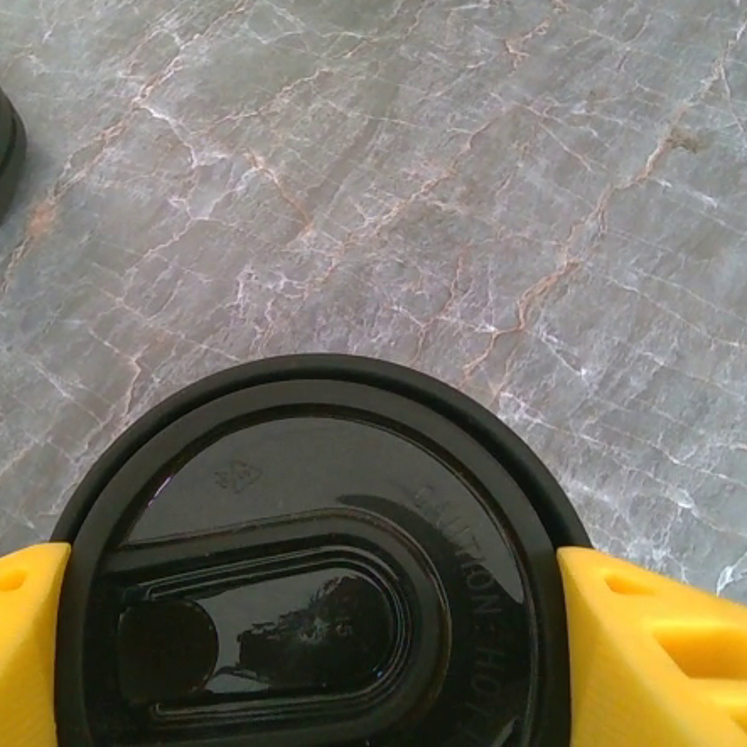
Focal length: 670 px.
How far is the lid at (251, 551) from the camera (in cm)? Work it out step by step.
Real size ≈ 6.6 cm
Edges: (73, 551), (553, 551)
Apparent size = 553 - 73 = 480 px
Depth = focal length × real size / apparent size = 670 × 6.6 / 480 = 9.2 cm
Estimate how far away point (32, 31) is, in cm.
28.7
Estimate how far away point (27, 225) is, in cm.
24.9
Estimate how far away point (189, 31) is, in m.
0.278
